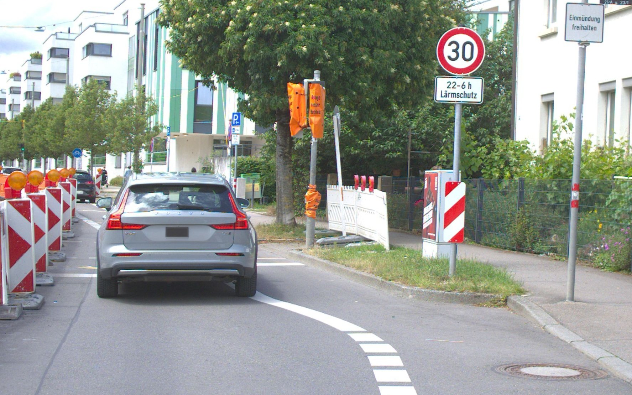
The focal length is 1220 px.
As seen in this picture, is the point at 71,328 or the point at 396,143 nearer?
the point at 71,328

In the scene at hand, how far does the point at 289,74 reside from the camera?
2423 cm

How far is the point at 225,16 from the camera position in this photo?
24.3 metres

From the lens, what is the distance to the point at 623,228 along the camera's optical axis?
20.8 meters

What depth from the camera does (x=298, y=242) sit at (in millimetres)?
25065

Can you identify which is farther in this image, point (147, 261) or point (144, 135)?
point (144, 135)

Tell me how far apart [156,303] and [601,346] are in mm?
5337

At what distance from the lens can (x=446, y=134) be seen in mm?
33368

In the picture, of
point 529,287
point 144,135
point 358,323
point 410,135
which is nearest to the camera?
point 358,323

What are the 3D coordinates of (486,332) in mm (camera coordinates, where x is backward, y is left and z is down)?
(-11678, -1635, 1279)

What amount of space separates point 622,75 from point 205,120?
166ft

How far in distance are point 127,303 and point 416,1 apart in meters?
13.3

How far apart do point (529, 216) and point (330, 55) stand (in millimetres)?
5127

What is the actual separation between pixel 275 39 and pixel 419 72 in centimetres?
337

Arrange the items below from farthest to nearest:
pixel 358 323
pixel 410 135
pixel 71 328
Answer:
1. pixel 410 135
2. pixel 358 323
3. pixel 71 328

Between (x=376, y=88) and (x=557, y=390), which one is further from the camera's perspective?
(x=376, y=88)

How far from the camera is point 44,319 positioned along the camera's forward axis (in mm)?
12326

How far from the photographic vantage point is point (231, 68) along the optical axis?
1097 inches

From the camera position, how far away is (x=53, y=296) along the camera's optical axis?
1462 cm

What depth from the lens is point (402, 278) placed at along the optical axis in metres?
15.5

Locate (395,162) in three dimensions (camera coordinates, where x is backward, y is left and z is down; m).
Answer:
(-36.07, -2.35, -1.01)

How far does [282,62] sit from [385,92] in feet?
7.57

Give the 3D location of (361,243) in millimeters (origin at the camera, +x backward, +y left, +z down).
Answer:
(-23124, -855, 866)
